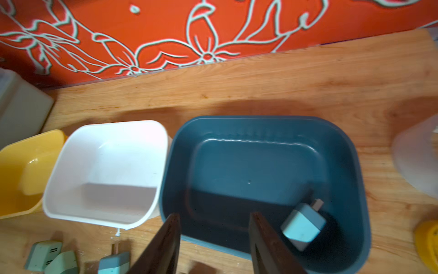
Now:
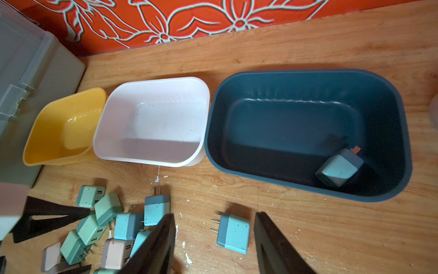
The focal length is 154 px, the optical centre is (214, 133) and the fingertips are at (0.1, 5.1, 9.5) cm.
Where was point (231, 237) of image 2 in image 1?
out of view
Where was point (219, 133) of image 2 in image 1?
[182, 178]
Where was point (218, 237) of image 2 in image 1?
out of view
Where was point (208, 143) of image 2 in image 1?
[163, 197]
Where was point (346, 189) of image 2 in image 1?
[309, 256]
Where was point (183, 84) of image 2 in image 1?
[142, 126]
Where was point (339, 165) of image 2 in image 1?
[300, 226]
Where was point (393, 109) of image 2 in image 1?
[350, 163]
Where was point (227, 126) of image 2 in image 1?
[191, 170]
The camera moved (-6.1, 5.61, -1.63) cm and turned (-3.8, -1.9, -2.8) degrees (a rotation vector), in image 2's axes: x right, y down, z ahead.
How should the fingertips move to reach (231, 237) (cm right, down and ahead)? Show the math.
Match in image 1: out of view, so can't triangulate
Depth by eye ≈ 22.8 cm
Right of the camera ≈ 2.6 cm
Down from the camera ≈ 14.5 cm
From the fingertips = (right, down, depth) - fingertips = (2.6, 14.5, 22.8) - (0.1, 5.1, 9.5) = (2.5, 9.4, 13.3) cm
Would closing now pinch that exact spot? no
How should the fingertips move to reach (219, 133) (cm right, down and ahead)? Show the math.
Match in image 1: (182, 178)
Lens distortion: small
With the camera's turn undone = (182, 178) rotated by (3.8, 1.9, 2.8) degrees = (186, 165)
Shift in x = 186 - 219 = -33 px
Pixels from centre = 186 - 214 = -28 px
Depth = (focal length * move right - pixels from centre * move ahead) / shift = (154 * (-6.1) - (-28) * (-1.63)) / (-33) = (-939.4 - 45.64) / (-33) = -985.04 / (-33) = 29.8 cm
Right of the camera = (x - centre x) * depth / focal length = (219 - 214) * 29.8 / 154 = 1.0 cm
Down from the camera = (y - centre y) * depth / focal length = (133 - 133) * 29.8 / 154 = 0.0 cm
From the fingertips = (right, down, depth) - fingertips = (1.0, 0.0, 29.8) - (0.1, 5.1, 9.5) = (0.9, -5.1, 20.3) cm
Would closing now pinch that exact spot? no
